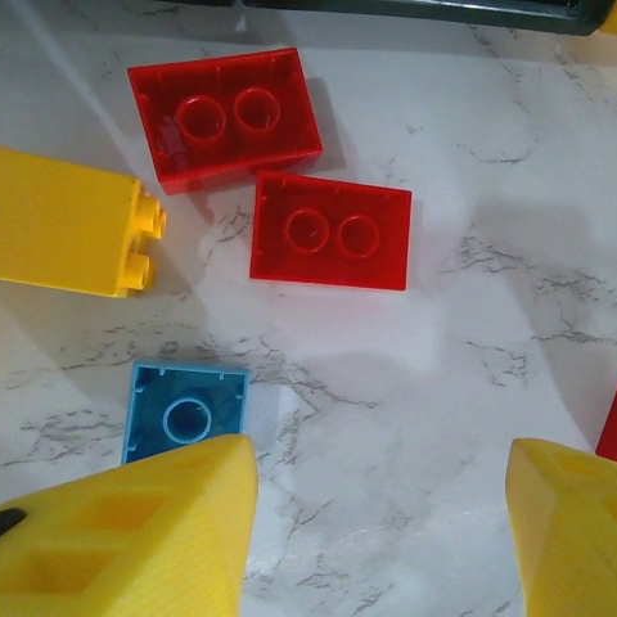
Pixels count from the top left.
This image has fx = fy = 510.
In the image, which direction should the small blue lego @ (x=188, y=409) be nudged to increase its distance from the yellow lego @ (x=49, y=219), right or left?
Right.
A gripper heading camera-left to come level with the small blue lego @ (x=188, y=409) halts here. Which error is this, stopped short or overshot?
Stopped short.
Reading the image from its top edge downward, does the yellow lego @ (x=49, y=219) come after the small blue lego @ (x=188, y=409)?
No.
